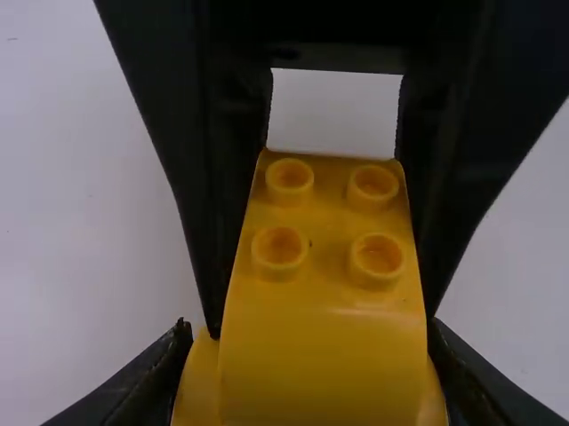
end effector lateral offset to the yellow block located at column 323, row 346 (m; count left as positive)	-0.005
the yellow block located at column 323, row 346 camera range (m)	0.056
